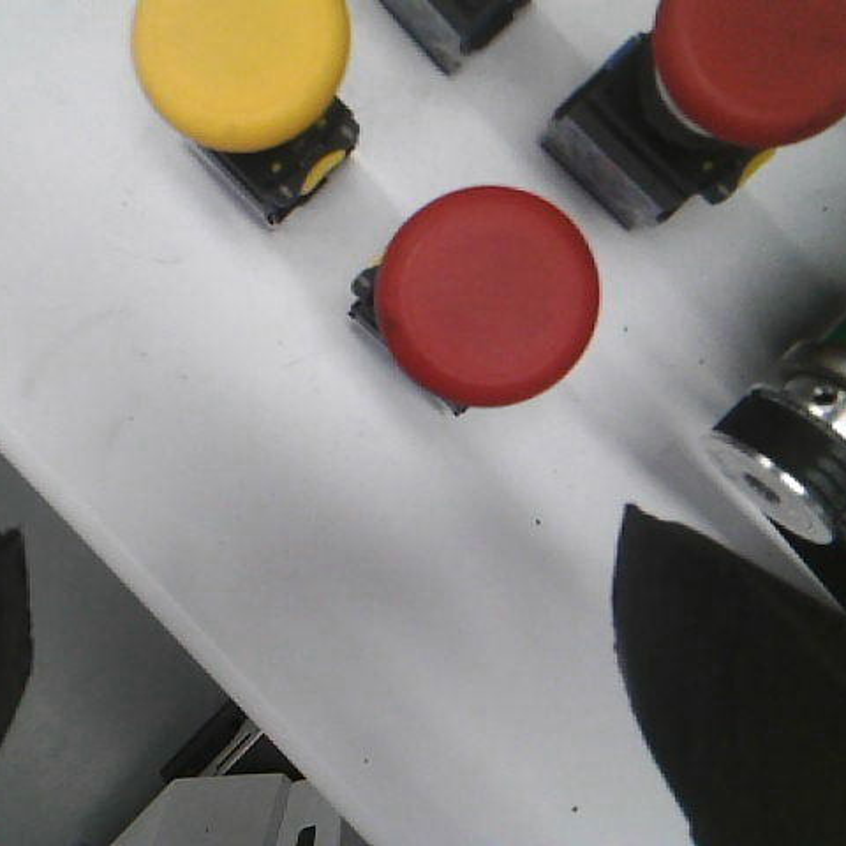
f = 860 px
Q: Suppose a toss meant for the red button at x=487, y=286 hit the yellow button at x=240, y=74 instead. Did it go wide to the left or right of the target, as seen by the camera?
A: Left.
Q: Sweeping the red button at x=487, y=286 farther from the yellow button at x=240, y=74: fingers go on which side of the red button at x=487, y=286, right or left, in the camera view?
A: Left.
